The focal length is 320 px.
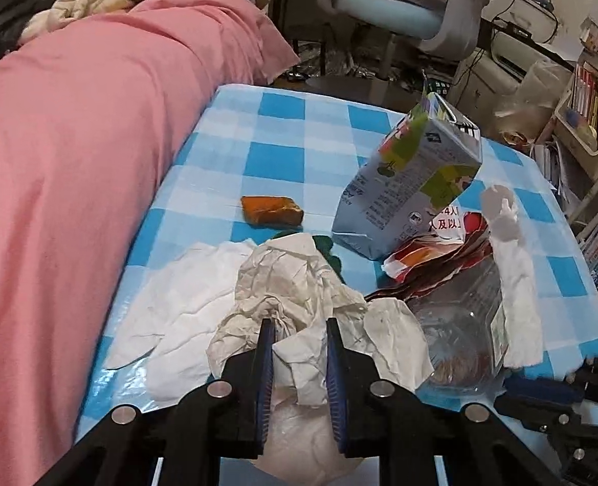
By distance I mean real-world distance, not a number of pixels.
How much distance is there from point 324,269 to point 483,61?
4.373ft

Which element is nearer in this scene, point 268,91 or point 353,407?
point 353,407

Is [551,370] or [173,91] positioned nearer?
[551,370]

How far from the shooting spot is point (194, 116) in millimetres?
307

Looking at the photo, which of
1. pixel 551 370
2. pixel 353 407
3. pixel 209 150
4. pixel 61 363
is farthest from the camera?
pixel 209 150

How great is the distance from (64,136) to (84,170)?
0.185ft

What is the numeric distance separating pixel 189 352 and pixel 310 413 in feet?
0.326

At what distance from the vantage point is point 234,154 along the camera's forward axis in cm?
28.8

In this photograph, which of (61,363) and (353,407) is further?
(61,363)

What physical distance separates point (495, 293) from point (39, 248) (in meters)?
0.259

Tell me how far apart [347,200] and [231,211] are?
9.1 centimetres

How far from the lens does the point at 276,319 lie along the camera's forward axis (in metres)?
0.115

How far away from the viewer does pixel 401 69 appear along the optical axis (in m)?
1.349

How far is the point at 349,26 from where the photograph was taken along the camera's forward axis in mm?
1332

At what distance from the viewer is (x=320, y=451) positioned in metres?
0.090

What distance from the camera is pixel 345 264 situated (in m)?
0.231

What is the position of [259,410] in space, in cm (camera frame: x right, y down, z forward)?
(-1.0, 4.2, 7.1)

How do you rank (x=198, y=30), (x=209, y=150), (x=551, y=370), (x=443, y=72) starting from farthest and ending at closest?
(x=443, y=72), (x=198, y=30), (x=209, y=150), (x=551, y=370)

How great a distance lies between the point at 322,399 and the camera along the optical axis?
100 millimetres

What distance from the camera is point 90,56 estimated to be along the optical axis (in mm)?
313

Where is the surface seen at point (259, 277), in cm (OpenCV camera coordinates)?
(-1.6, 1.4, 12.8)

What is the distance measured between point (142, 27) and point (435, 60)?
140.0 cm

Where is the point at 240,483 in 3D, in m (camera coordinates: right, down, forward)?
(-0.030, 0.127, 0.129)
